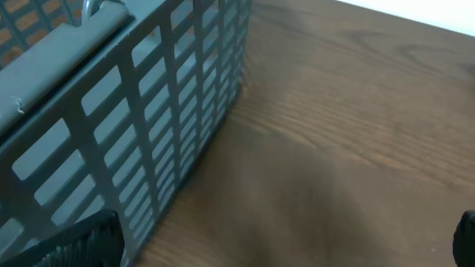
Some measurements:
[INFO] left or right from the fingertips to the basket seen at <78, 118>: left
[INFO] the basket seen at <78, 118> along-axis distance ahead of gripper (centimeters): 6
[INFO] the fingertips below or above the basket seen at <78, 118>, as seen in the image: below
